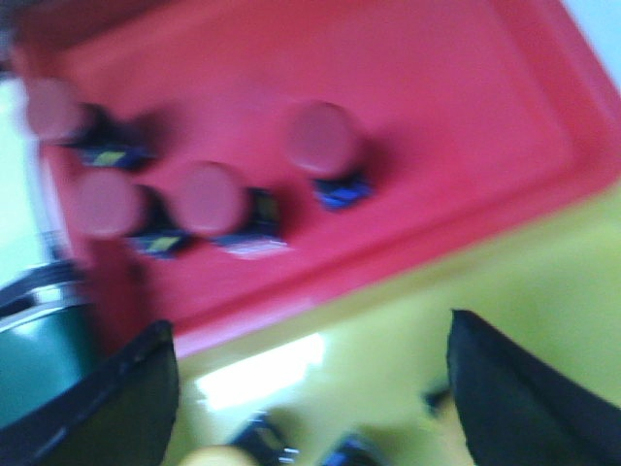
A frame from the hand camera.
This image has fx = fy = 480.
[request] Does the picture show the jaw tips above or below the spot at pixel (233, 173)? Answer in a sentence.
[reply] The jaw tips appear below the spot at pixel (233, 173) in the picture.
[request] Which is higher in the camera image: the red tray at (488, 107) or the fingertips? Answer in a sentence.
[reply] In the camera image, the red tray at (488, 107) appears higher than the fingertips.
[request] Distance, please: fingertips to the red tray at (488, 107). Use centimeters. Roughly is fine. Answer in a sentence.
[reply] The gap from the gripper tips to the red tray at (488, 107) is around 24 centimeters.
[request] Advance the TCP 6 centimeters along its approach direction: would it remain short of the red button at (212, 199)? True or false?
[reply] true
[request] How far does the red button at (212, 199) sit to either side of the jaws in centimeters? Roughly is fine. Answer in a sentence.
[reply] The off-center distance of the red button at (212, 199) from the gripper centerline is 5 centimeters left.
